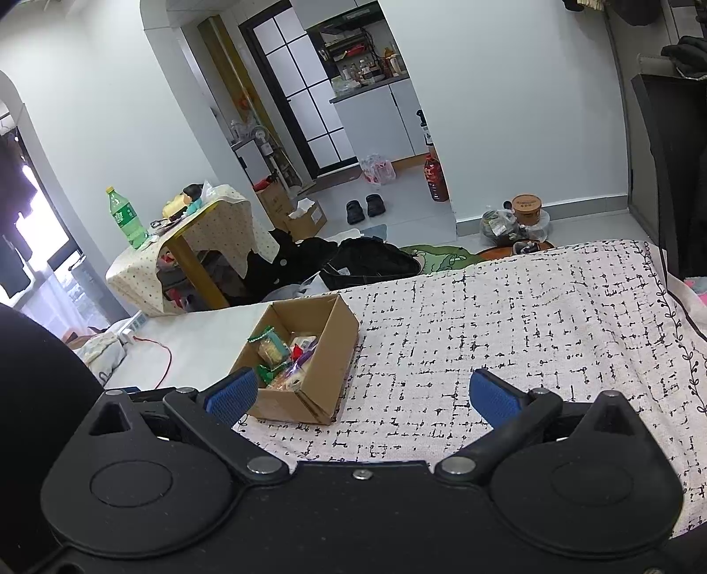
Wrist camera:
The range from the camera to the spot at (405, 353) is 0.526 metres.
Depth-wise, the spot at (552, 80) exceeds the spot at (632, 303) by 0.617 metres.
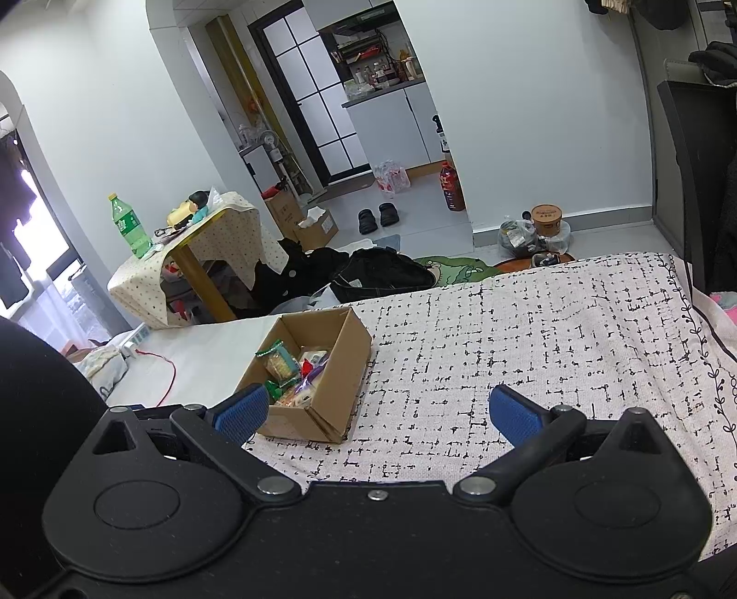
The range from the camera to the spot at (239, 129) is 2.709 metres.
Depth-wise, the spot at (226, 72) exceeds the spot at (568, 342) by 2.148 metres.
